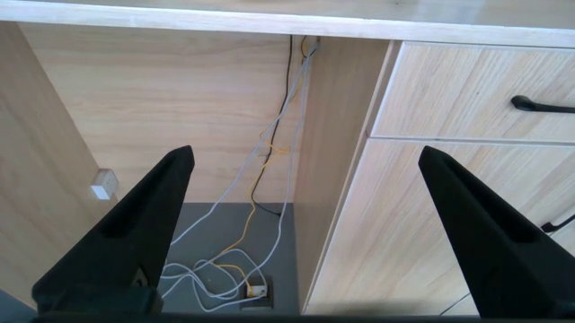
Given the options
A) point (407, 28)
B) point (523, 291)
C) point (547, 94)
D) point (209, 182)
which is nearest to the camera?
point (523, 291)

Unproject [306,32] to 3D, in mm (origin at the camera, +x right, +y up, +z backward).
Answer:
(19, 137, -290)

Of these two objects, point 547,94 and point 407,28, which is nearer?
point 407,28

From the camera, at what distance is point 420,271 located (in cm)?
68.4

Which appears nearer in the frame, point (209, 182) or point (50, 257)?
point (50, 257)

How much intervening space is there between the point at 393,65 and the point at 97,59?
0.808m

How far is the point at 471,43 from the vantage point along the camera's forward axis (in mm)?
309

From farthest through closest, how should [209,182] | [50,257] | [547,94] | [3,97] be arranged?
[209,182], [50,257], [3,97], [547,94]

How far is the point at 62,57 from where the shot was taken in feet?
2.551

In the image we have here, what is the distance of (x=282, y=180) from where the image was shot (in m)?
1.151

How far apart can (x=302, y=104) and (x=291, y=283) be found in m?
0.638

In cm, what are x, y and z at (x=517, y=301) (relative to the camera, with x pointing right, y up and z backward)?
(6.0, -3.4, -7.6)

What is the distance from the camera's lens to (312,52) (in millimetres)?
740

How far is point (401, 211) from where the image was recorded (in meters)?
0.513

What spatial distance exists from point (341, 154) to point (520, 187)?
13.85 inches

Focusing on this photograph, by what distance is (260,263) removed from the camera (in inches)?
43.25

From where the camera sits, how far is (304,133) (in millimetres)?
929

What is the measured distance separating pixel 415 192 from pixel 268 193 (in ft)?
2.589

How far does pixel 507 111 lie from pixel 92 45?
3.036ft

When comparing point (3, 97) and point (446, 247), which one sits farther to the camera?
point (3, 97)

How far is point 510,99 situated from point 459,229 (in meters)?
0.372

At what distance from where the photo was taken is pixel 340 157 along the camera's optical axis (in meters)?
0.509

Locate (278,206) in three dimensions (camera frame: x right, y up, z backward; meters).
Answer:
(-0.036, -0.158, -1.245)
